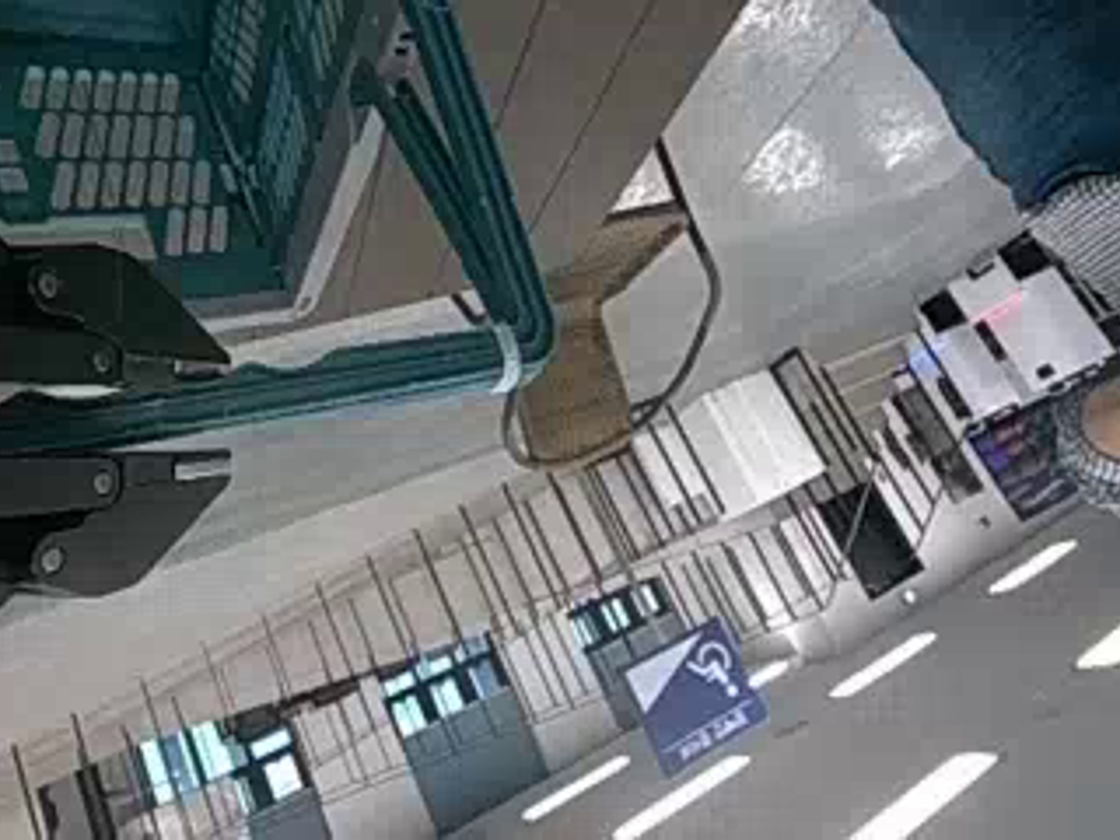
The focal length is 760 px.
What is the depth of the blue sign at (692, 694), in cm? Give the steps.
Actual size ≈ 49.7 cm
Endpoints: (667, 650), (721, 744)
Size in the image = sqrt((721 - 667)^2 + (744 - 650)^2) = 108 px
Distance = focal length * actual size / size in the image = 760 * 49.7 / 108 = 349.7 cm
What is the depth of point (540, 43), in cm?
47.5
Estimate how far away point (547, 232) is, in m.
0.71
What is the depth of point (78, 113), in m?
0.27
